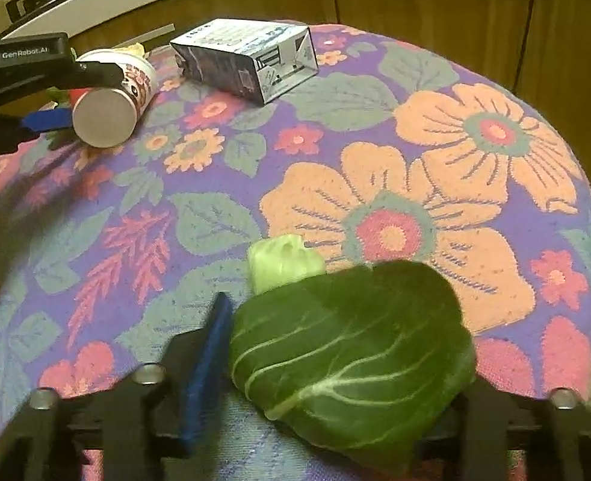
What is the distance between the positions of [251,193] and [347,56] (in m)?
0.158

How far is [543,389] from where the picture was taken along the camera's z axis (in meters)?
0.094

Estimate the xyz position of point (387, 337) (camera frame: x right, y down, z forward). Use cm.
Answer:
(2.2, 2.4, 8.7)

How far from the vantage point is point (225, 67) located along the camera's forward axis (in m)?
0.241

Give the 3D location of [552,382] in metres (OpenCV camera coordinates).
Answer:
(0.084, 0.049, 0.095)

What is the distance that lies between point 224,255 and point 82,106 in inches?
6.57

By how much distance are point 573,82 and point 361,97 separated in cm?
61.7

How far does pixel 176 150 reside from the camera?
0.745 ft

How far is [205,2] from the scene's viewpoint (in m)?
0.405

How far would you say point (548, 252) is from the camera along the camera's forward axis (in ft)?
0.410

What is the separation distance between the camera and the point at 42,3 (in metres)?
0.509

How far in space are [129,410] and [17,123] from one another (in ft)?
0.853

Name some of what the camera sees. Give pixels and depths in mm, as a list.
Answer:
- dark green leaf [355,354]: 88 mm
- cup [107,116]: 234 mm

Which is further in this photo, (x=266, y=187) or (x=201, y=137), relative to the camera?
(x=201, y=137)

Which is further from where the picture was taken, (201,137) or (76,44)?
(76,44)

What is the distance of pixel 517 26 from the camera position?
50.9 centimetres

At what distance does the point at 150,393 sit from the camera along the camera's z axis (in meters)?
0.076

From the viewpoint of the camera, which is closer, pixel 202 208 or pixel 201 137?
pixel 202 208
